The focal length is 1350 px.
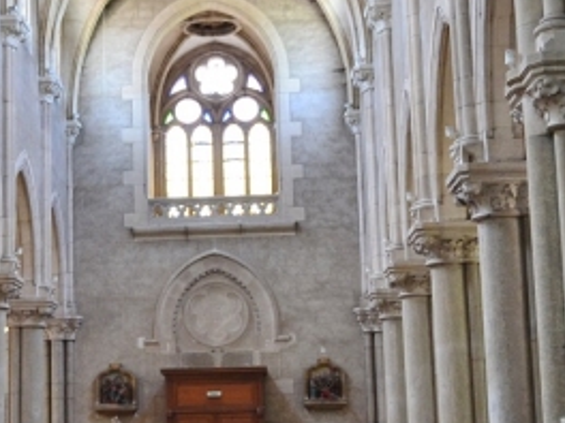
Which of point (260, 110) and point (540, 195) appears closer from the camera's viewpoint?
point (540, 195)

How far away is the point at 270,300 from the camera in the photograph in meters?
40.1

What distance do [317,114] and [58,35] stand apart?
27.6ft

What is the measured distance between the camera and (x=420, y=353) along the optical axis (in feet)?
89.4

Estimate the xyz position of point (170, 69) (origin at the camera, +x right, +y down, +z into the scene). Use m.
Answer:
(-3.63, -4.59, 43.57)

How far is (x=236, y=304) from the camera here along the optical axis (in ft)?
132

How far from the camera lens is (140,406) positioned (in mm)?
39313

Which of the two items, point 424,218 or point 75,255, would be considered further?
point 75,255

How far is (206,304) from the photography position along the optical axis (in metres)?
40.3

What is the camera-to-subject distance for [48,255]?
35381 millimetres

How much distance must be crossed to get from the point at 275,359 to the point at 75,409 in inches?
236

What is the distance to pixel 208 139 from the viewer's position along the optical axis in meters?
42.8

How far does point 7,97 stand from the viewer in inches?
1177

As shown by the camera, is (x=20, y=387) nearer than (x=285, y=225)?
Yes

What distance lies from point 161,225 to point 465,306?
60.2 feet

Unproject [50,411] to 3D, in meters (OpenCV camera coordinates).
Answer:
(-6.60, 5.71, 38.06)

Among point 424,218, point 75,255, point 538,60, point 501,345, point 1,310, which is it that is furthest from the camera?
point 75,255

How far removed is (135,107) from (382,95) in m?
12.1

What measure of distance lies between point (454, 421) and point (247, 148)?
65.9ft

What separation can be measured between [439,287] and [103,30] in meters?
21.2

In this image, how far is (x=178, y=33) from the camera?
43.1 m

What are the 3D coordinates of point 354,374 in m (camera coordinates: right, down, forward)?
(2.05, 4.73, 39.44)

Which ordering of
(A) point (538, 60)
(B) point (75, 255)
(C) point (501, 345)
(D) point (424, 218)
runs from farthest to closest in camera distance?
(B) point (75, 255)
(D) point (424, 218)
(C) point (501, 345)
(A) point (538, 60)
